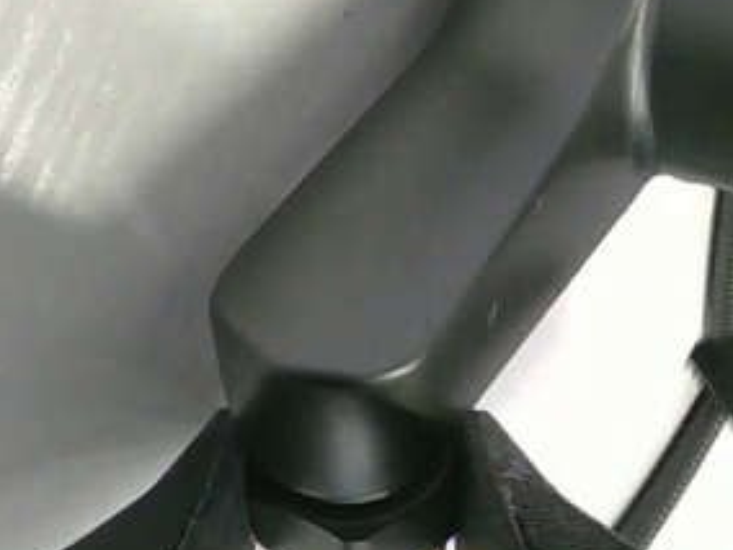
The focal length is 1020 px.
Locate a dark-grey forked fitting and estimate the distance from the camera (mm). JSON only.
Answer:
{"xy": [496, 194], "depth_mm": 120}

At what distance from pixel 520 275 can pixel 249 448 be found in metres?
0.040

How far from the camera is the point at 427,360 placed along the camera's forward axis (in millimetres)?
112

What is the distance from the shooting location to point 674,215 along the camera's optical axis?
29.3 cm

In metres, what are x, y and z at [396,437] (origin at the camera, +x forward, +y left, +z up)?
(0.116, -0.003, -0.019)

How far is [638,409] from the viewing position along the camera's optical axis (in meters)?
0.344

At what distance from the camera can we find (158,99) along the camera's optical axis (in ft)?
0.397

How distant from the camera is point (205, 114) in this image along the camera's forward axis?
128mm

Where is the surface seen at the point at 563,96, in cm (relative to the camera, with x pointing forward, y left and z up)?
(12.5, -2.4, 2.2)

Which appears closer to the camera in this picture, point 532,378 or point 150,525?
point 150,525

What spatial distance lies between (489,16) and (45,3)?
55 millimetres

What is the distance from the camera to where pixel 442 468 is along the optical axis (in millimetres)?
127

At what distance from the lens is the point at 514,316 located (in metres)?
0.129

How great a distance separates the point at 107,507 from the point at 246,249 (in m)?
0.047

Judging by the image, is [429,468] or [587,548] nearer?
[587,548]

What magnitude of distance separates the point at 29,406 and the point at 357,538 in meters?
0.044

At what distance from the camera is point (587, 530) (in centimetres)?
9.7

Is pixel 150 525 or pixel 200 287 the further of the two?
pixel 200 287
